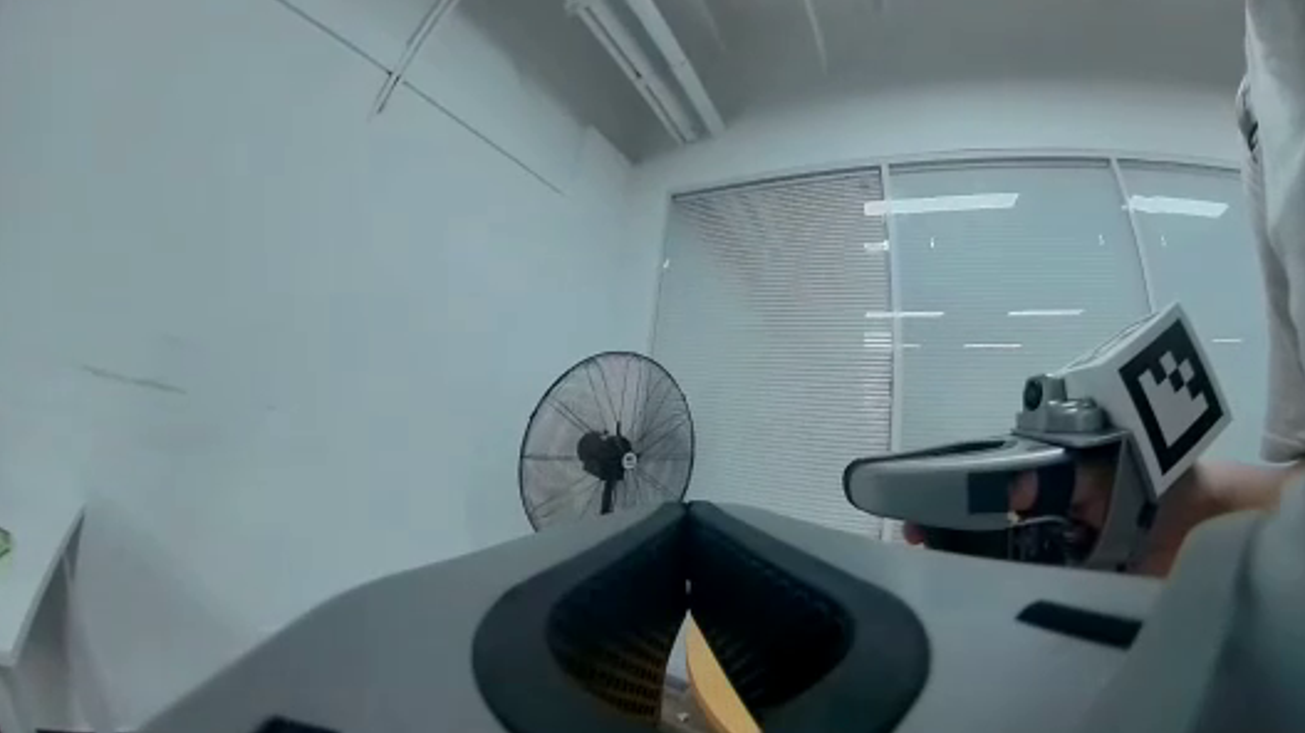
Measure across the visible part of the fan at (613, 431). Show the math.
Real size ~ 64.8 cm
Edge pixels: (522, 451), (689, 416)
Size in pixels = sqrt((689 - 522)**2 + (451 - 416)**2) = 171 px
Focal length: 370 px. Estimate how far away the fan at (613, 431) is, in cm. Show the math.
Depth = focal length * real size / size in pixels = 370 * 64.8 / 171 = 140.2 cm
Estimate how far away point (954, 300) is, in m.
1.349
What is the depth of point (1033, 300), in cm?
120.4
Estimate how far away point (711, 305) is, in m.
1.823
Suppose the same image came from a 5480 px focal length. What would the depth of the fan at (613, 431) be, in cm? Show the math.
Depth = focal length * real size / size in pixels = 5480 * 64.8 / 171 = 2076.6 cm
